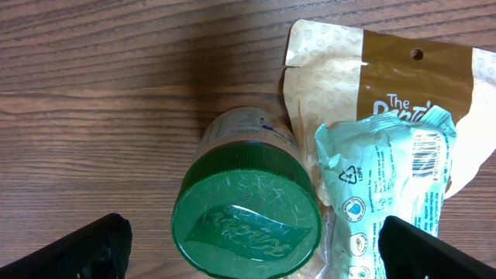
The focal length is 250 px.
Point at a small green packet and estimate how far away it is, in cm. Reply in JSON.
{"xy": [384, 154], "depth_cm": 12.6}
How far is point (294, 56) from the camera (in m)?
0.154
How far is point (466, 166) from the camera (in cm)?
16.9
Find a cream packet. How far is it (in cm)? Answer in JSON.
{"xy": [367, 73], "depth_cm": 14.3}
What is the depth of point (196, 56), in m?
0.159
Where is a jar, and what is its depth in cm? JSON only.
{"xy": [245, 223], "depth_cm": 10.5}
